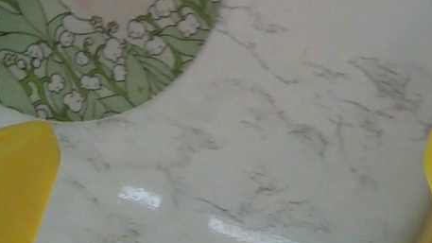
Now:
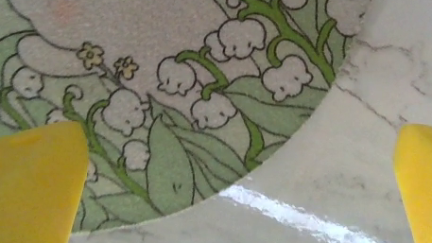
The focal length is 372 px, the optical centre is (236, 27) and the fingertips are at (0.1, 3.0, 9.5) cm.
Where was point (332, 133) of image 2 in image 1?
[217, 54]
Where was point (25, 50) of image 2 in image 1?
[66, 22]
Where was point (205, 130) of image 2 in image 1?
[152, 56]
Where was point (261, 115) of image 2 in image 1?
[179, 46]
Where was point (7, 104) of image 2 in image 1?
[56, 50]
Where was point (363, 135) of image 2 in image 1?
[234, 54]
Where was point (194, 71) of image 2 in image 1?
[145, 25]
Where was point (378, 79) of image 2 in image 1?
[235, 24]
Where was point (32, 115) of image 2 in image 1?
[68, 55]
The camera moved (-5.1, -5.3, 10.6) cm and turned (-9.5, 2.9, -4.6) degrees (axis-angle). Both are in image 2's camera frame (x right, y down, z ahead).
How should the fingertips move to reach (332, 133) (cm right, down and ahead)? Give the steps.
In image 1: (217, 54)
Lens distortion: small
With the camera's turn undone = (217, 54) rotated by (9.5, -2.9, 4.6) degrees = (198, -10)
Disparity in y = -10 − 133 = -143 px
Pixels from centre = -10 − 27 = -37 px
Depth = (focal length × move down − pixels from centre × move ahead) / disparity = (372 × (-5.3) − (-37) × 10.6) / (-143) = (-1971.6 − (-392.2)) / (-143) = -1579.4 / (-143) = 11.0 cm
Right of the camera = (x − centre x) × depth / focal length = (332 − 236) × 11.0 / 372 = 2.8 cm
Down from the camera = (y − centre y) × depth / focal length = (133 − 27) × 11.0 / 372 = 3.1 cm
From the fingertips = (right, down, depth) − fingertips = (2.8, 3.1, 11.0) − (0.1, 3.0, 9.5) = (2.7, 0.1, 1.5) cm
Is that point where the fingertips would close? maybe
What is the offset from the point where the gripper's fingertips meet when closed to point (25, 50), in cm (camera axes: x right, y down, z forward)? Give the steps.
In image 1: (66, 22)
Lens distortion: small
With the camera's turn undone = (66, 22) rotated by (9.5, -2.9, 4.6) degrees = (43, -56)
Disparity in y = -56 − 50 = -106 px
Pixels from centre = -56 − 27 = -83 px
Depth = (focal length × move down − pixels from centre × move ahead) / disparity = (372 × (-5.3) − (-83) × 10.6) / (-106) = (-1971.6 − (-879.8)) / (-106) = -1091.8 / (-106) = 10.3 cm
Right of the camera = (x − centre x) × depth / focal length = (25 − 236) × 10.3 / 372 = -5.8 cm
Down from the camera = (y − centre y) × depth / focal length = (50 − 27) × 10.3 / 372 = 0.6 cm
From the fingertips = (right, down, depth) − fingertips = (-5.8, 0.6, 10.3) − (0.1, 3.0, 9.5) = (-5.9, -2.4, 0.8) cm
Is that point where the fingertips would close? no
